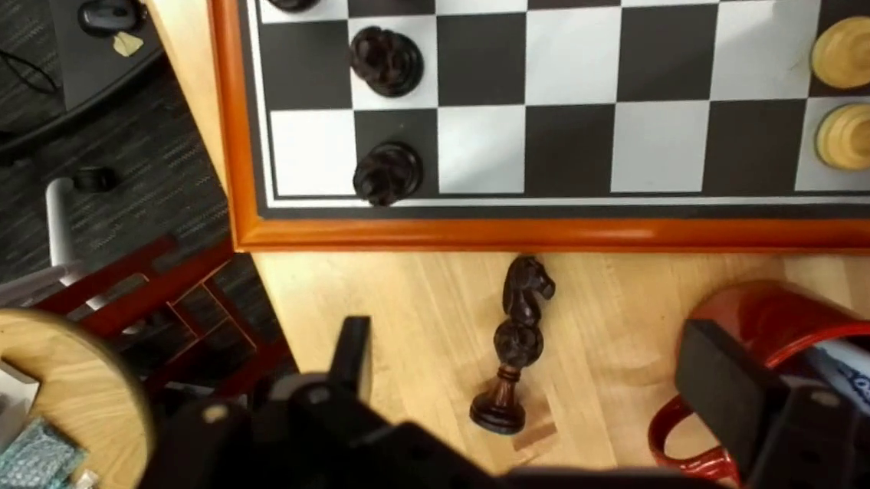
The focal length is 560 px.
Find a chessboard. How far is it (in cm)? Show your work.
Pixel: (605, 121)
Opposite edges: (222, 125), (820, 125)
Size in pixels = 820 - 222 = 598 px
Real size: about 27.3 cm
Distance = focal length * real size / size in pixels = 560 * 27.3 / 598 = 25.6 cm
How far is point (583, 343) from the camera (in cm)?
30.2
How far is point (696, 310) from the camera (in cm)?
28.8
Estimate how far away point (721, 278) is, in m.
0.284
